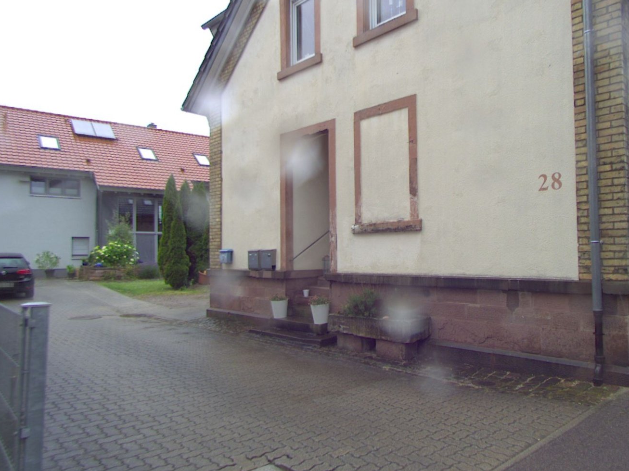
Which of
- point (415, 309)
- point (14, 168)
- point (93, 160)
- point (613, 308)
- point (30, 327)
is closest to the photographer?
point (613, 308)

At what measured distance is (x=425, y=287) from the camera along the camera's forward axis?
23.4 feet

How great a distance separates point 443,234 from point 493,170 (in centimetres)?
115

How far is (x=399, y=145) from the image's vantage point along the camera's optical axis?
7570 millimetres

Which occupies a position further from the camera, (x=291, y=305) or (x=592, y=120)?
(x=291, y=305)

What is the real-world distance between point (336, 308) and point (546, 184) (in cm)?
416

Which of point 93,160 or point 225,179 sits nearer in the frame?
point 225,179

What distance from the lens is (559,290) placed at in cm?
566

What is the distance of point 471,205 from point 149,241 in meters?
25.4

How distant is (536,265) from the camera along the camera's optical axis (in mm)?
5922

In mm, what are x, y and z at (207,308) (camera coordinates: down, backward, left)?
(1735, -11914, 2604)

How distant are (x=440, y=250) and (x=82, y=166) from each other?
2556 cm

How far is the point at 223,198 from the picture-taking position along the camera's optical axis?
11.6 m

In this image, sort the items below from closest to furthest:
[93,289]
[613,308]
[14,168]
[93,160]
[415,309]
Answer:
1. [613,308]
2. [415,309]
3. [93,289]
4. [14,168]
5. [93,160]

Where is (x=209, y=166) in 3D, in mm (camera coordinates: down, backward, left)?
(-1639, -11924, 2567)

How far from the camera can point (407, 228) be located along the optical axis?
24.2ft

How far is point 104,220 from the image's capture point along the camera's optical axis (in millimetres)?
27473

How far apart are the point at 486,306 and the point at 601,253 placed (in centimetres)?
165

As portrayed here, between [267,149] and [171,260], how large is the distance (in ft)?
32.6

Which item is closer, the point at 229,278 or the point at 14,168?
the point at 229,278

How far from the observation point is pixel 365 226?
804 centimetres

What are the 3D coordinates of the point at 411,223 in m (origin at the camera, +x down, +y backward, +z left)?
(-0.18, -7.30, -1.50)

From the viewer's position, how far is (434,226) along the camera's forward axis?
707cm
